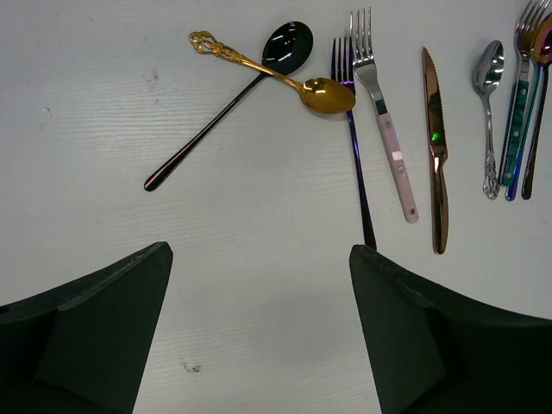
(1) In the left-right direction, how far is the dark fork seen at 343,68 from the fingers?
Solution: 7.4 centimeters right
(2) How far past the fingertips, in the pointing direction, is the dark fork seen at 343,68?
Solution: ~23.6 centimeters
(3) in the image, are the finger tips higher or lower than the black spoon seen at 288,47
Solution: lower
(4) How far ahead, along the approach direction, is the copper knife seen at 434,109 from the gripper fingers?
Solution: ~22.3 centimeters
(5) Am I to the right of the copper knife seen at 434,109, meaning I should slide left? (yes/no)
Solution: no
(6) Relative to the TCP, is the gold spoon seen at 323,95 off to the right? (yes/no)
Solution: yes
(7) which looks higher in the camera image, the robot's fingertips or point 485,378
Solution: the robot's fingertips
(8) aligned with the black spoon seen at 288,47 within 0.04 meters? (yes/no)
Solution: yes
